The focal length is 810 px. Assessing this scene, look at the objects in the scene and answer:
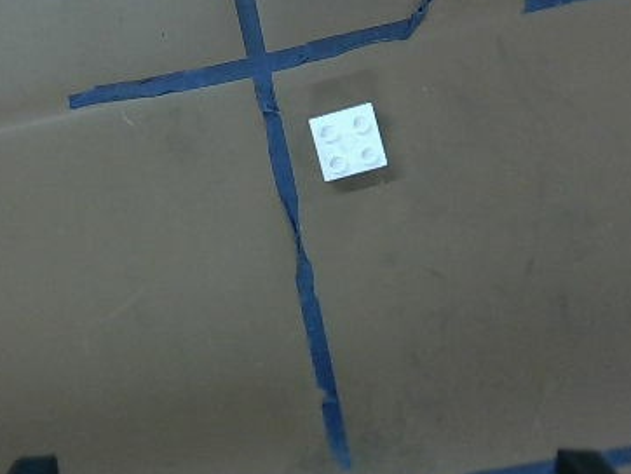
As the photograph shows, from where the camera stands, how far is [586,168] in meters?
0.418

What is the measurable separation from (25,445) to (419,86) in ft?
0.943

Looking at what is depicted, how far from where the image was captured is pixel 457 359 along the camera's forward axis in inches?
17.13

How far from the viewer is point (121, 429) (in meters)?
0.442

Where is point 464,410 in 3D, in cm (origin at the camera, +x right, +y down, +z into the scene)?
(7.7, 9.0, 44.0)

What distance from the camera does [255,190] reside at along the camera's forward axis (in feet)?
1.377

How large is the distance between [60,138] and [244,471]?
20.4cm

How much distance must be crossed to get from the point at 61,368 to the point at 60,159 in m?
0.114

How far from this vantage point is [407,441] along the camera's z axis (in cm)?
44.3

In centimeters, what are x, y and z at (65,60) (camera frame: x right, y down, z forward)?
(-13.0, -9.2, 40.8)

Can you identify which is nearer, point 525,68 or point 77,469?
point 525,68

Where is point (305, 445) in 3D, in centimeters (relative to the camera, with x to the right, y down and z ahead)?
(-0.6, 11.1, 44.3)

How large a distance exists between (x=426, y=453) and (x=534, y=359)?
0.075m

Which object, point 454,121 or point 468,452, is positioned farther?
point 468,452

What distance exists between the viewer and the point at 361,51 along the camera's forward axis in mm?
408

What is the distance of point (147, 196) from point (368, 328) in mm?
135

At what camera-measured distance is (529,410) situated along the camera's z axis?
17.31 inches

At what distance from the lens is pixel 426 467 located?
44.5cm

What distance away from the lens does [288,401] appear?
43.9 centimetres

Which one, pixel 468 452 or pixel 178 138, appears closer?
pixel 178 138

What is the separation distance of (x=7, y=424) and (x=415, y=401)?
222 mm
